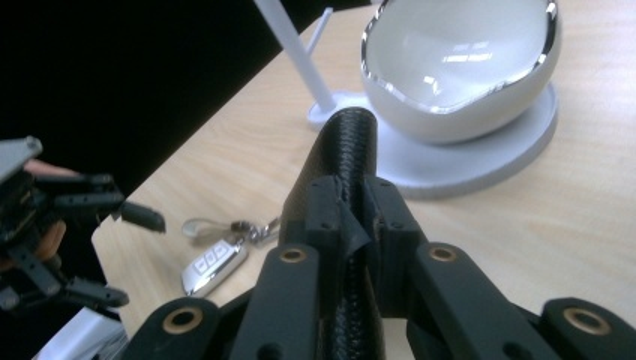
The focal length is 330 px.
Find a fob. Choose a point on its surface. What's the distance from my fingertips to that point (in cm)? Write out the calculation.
Where the fingertips would meet: at (343, 198), depth ≈ 11.2 cm
Fob: at (210, 267), depth ≈ 29.6 cm
Ahead = object depth − fingertip depth = 29.6 − 11.2 = 18.4 cm
Right of the fingertips ≈ -10.6 cm
Down from the fingertips ≈ 7.3 cm
Straight-line distance = √(ahead² + right² + down²) = √(18.4² + (-10.6)² + 7.3²) = 22.5 cm
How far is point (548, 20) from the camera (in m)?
0.194
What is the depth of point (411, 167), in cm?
26.5
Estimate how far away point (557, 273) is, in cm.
18.3
